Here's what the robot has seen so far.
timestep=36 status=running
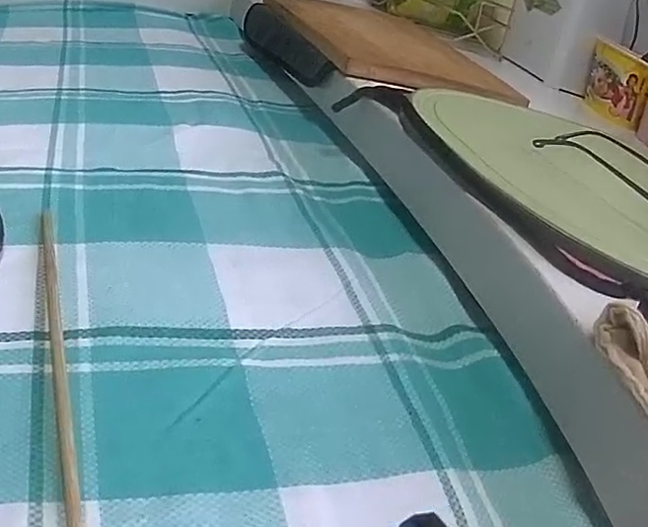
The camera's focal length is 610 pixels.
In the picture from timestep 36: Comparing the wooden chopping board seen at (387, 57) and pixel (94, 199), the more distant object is the wooden chopping board seen at (387, 57).
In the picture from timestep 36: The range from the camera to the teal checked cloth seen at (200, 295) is 12.6 inches.
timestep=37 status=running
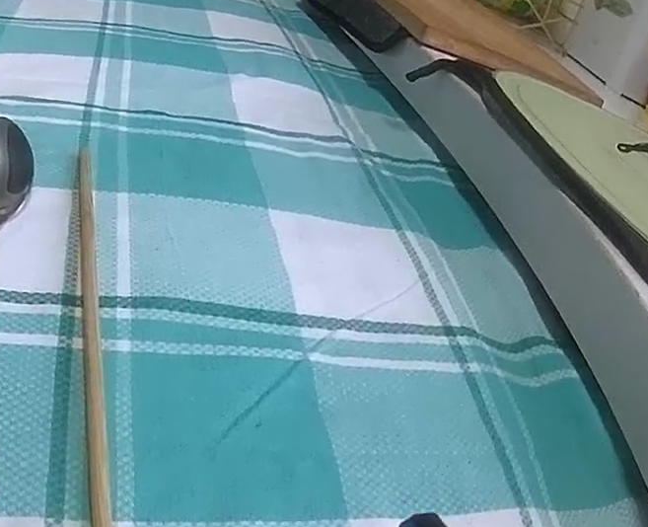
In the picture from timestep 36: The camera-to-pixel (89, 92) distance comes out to 20.6 inches.
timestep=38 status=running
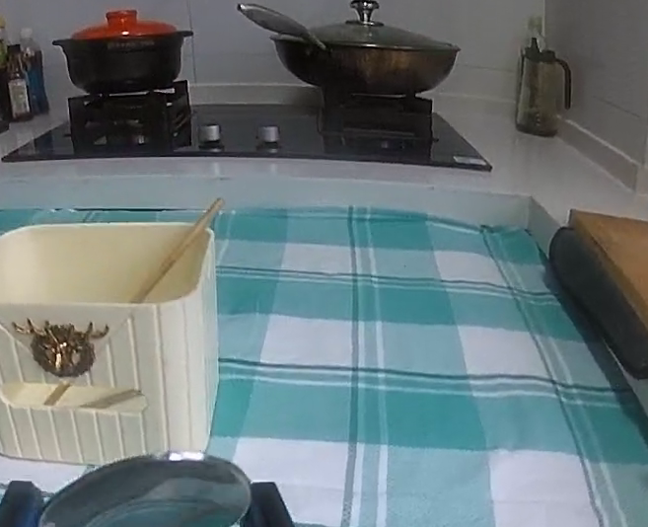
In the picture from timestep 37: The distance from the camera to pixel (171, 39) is 18.6 inches.
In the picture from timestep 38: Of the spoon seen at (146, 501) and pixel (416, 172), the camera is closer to the spoon seen at (146, 501).
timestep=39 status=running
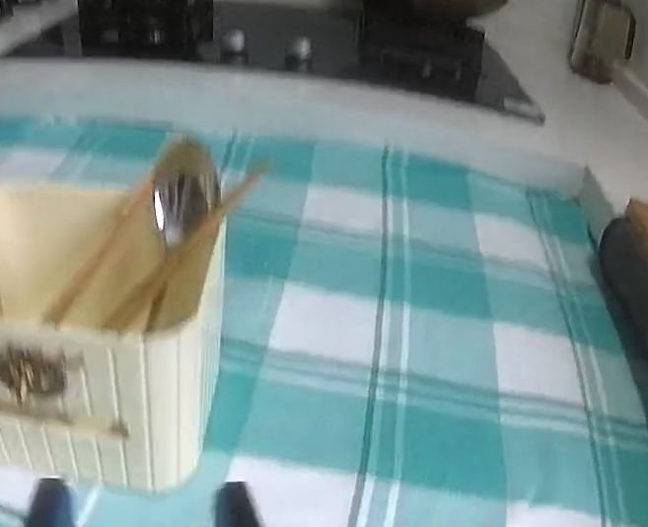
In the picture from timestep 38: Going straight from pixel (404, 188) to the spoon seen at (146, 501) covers 27.7 inches.
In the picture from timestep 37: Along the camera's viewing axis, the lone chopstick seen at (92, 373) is 7.6 inches out.
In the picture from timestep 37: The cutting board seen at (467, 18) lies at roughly 22.8 inches from the camera.
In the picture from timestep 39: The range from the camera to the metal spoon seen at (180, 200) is 13.0 inches.
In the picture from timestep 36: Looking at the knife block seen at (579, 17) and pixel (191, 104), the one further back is the knife block seen at (579, 17).
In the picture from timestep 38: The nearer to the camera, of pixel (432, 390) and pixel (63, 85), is pixel (432, 390).
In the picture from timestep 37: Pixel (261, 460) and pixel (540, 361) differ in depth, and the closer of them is pixel (261, 460).
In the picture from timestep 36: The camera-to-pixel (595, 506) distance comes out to 10.8 inches.
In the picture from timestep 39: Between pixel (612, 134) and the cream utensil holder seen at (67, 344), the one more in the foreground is the cream utensil holder seen at (67, 344).
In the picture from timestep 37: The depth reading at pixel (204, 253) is 10.7 inches.
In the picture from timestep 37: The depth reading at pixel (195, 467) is 7.3 inches.
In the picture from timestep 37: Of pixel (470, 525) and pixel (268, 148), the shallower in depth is pixel (470, 525).
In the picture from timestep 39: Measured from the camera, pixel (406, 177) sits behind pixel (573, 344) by 6.8 inches.
